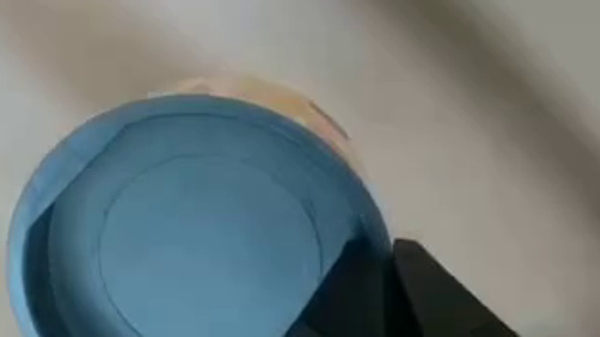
- Find the distance between the spot at (585, 270) and the camera. Give it in m.
- 0.216 m
- Compare the depth of the spot at (522, 194) and the spot at (186, 217); which is closer to the camera?
- the spot at (186, 217)
- Which of these is closer to the viewer: the spot at (161, 249) or the spot at (480, 117)?
- the spot at (161, 249)
- How far apart, point to point, are the spot at (522, 194) and the spot at (585, 270)? Give it in m.
- 0.037 m
- Camera-to-spot at (27, 48) range? Give it in m.
- 0.187 m
- How much distance separates the camera from the spot at (558, 121)? Give it in m.
- 0.209 m
- How far is it from the spot at (186, 217) over to the spot at (558, 121)? Give it in m.
- 0.148 m
